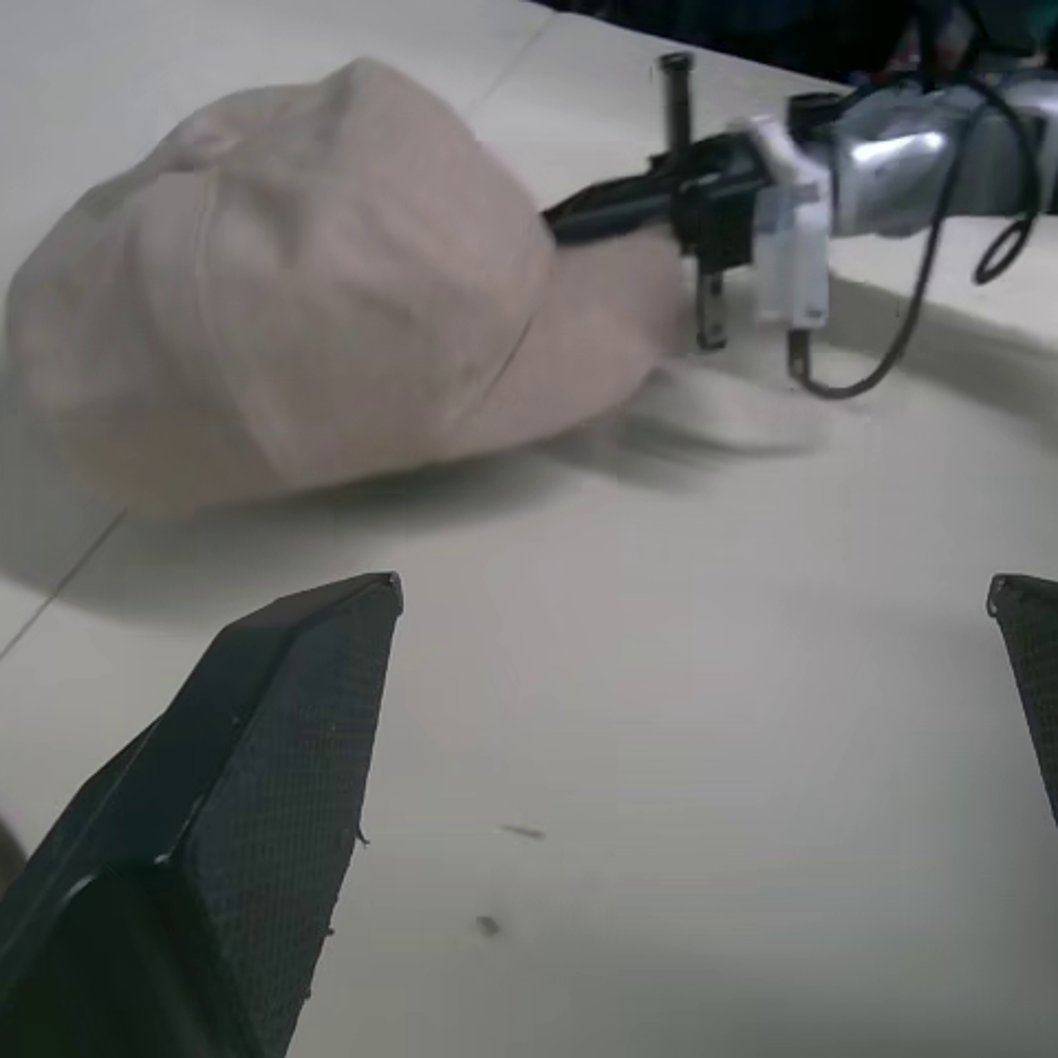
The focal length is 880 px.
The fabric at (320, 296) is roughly 8.1 inches across.
